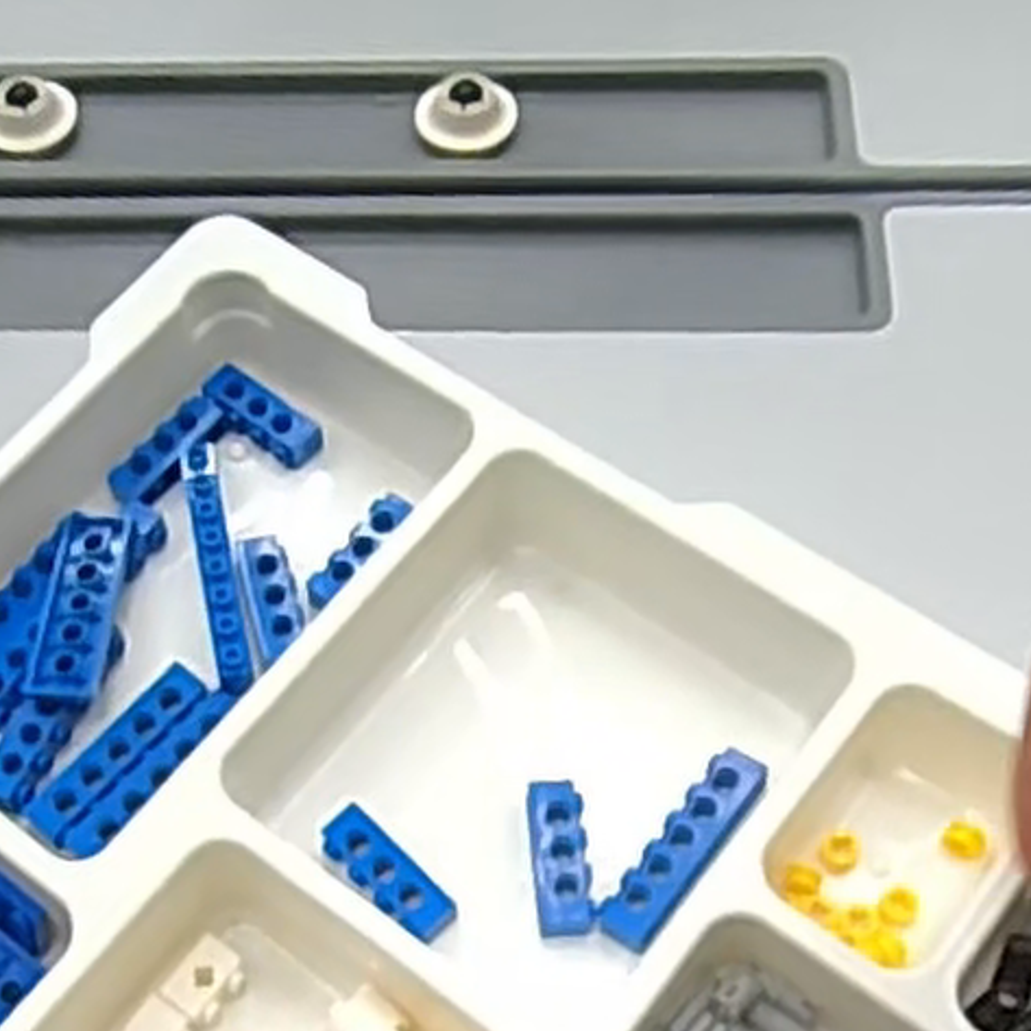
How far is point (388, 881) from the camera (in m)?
0.340
